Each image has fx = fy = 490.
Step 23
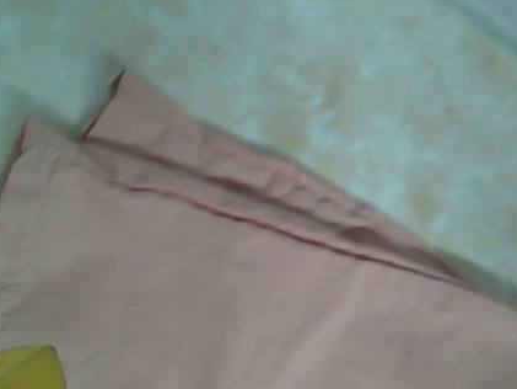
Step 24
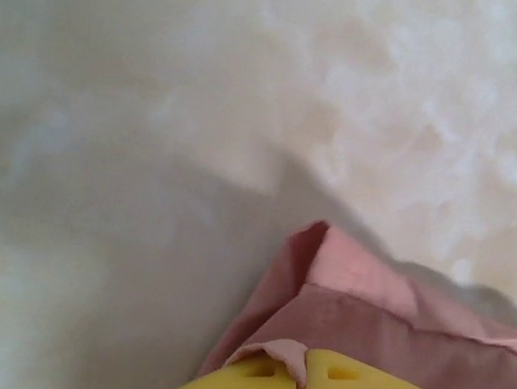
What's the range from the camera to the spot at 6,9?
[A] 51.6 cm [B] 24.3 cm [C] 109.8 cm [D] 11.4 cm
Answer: D
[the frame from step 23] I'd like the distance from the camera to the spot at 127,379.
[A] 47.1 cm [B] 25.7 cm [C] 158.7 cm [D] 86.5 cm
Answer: B
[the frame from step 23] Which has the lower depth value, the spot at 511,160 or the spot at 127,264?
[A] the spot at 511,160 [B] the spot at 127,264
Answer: B
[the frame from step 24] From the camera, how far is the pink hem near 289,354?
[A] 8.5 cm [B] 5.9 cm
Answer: A
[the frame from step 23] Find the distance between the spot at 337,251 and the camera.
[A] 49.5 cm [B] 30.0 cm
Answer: B
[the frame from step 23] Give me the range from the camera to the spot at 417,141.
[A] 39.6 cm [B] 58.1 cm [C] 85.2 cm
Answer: A
